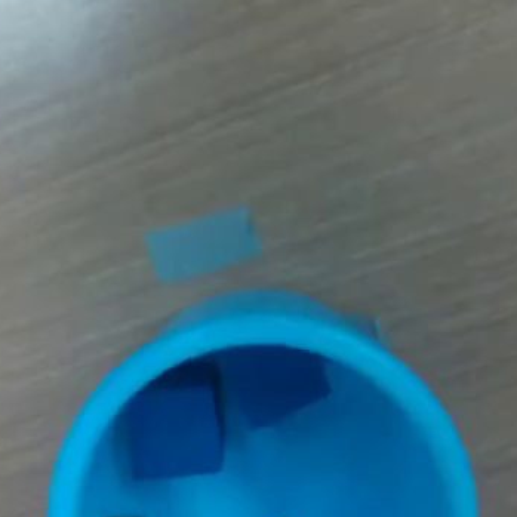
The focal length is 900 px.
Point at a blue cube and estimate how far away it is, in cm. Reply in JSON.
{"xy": [174, 417], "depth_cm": 25.7}
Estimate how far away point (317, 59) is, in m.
0.268
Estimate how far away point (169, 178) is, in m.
0.275
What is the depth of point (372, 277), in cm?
27.8
